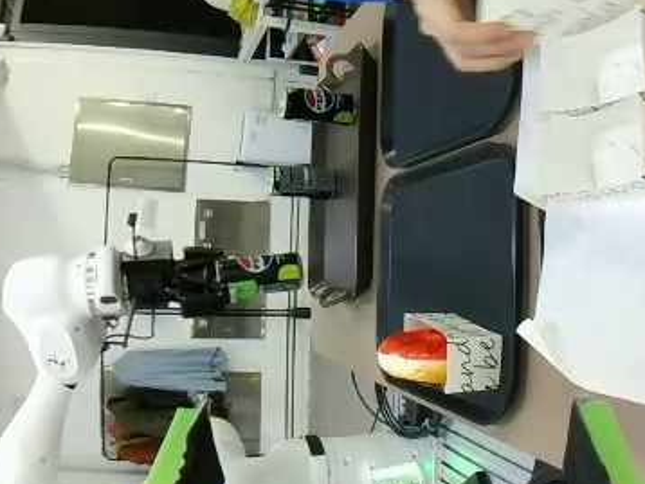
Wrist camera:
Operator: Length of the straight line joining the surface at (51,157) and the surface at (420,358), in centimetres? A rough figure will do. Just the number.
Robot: 413
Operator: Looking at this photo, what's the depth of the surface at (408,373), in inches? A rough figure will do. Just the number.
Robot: 24
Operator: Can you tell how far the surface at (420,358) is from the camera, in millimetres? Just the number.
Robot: 581
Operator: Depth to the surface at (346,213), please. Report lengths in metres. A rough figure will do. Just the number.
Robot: 1.01
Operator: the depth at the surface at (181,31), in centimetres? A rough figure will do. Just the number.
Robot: 438
